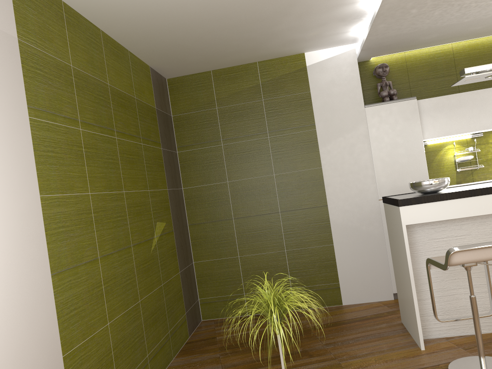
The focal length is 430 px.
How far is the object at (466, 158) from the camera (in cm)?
475.5
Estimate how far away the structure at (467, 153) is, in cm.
478.1
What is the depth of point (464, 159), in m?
4.728
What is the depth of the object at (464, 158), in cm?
475.5
